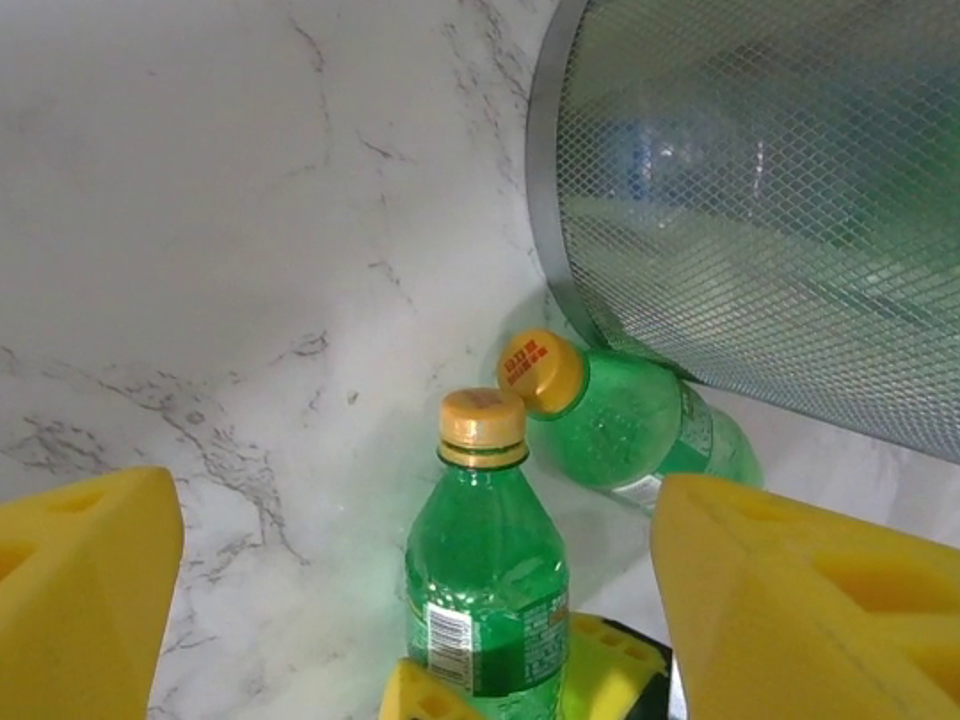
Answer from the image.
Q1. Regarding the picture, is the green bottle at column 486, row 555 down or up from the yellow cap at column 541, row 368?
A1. down

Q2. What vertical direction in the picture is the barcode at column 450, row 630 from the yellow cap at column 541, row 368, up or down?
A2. down

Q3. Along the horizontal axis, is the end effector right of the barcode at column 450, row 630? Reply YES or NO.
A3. NO

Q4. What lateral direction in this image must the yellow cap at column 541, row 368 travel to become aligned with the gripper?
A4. left

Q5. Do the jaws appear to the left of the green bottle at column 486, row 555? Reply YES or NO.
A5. YES

